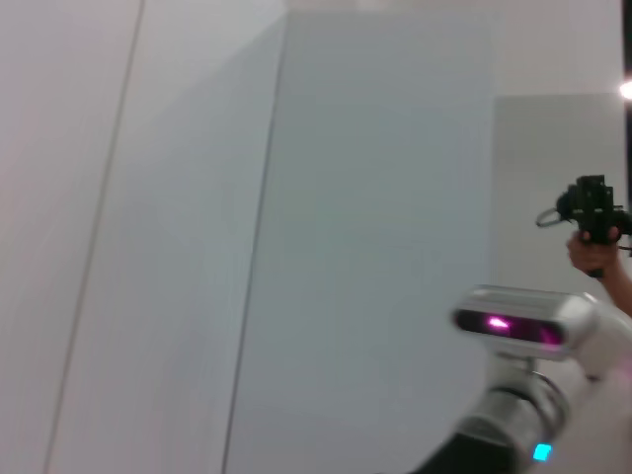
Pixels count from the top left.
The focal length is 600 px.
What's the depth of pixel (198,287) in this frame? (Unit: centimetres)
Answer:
84 cm
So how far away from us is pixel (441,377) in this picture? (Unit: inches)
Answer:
36 in
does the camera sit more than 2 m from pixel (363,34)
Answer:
nope
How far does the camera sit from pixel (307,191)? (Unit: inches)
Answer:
40 in
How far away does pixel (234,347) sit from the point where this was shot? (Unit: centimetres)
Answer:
95 cm
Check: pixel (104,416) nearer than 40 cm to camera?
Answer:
nope
